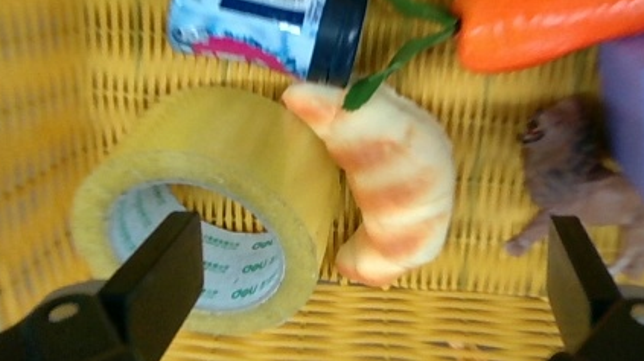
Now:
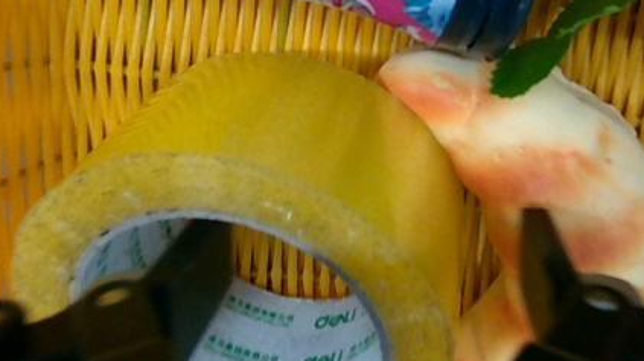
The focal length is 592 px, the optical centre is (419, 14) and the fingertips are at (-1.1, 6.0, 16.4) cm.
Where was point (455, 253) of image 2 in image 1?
[327, 201]
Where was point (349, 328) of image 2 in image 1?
[271, 248]
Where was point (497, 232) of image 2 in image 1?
[352, 187]
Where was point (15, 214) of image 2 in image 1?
[63, 184]
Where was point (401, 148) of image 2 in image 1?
[290, 141]
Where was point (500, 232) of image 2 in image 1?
[353, 187]
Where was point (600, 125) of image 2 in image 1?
[408, 124]
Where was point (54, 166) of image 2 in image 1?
[82, 154]
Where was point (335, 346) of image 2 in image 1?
[263, 258]
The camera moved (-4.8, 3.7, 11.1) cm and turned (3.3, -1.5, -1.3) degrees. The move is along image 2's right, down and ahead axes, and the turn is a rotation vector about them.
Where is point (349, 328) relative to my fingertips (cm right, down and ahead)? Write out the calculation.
In image 1: (271, 248)
Lens distortion: small
Corrected for the turn = (271, 248) rotated by (-3.3, 1.5, 1.3) degrees = (278, 283)
Shift in x = 278 - 349 = -71 px
Pixels from centre = 278 - 419 = -141 px
Depth = (focal length · move right - pixels from centre · move ahead) / shift = (592 · (-4.8) - (-141) · 11.1) / (-71) = (-2841.6 - (-1565.1)) / (-71) = -1276.5 / (-71) = 18.0 cm
Right of the camera = (x - centre x) · depth / focal length = (349 - 419) · 18.0 / 592 = -2.1 cm
Down from the camera = (y - centre y) · depth / focal length = (328 - 14) · 18.0 / 592 = 9.5 cm
Offset = (right, down, depth) - fingertips = (-2.1, 9.5, 18.0) - (-1.1, 6.0, 16.4) = (-1.0, 3.5, 1.6) cm
Is that point where the fingertips would close? no
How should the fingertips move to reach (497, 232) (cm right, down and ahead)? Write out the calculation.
In image 1: (352, 187)
Lens distortion: small
Corrected for the turn = (352, 187) rotated by (-3.3, 1.5, 1.3) degrees = (362, 223)
Shift in x = 362 - 497 = -135 px
Pixels from centre = 362 - 419 = -57 px
Depth = (focal length · move right - pixels from centre · move ahead) / shift = (592 · (-4.8) - (-57) · 11.1) / (-135) = (-2841.6 - (-632.7)) / (-135) = -2208.9 / (-135) = 16.4 cm
Right of the camera = (x - centre x) · depth / focal length = (497 - 419) · 16.4 / 592 = 2.2 cm
Down from the camera = (y - centre y) · depth / focal length = (232 - 14) · 16.4 / 592 = 6.0 cm
Offset = (right, down, depth) - fingertips = (2.2, 6.0, 16.4) - (-1.1, 6.0, 16.4) = (3.3, 0.0, 0.0) cm
Is that point where the fingertips would close? maybe
